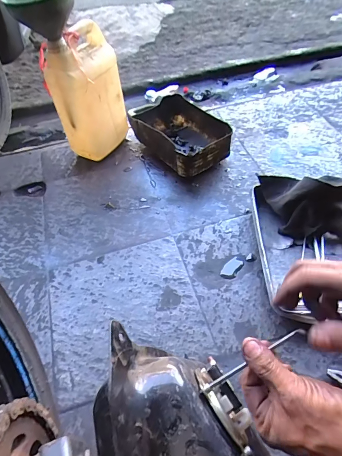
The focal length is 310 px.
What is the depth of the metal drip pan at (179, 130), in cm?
92.4
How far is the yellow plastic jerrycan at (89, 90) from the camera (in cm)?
85.4
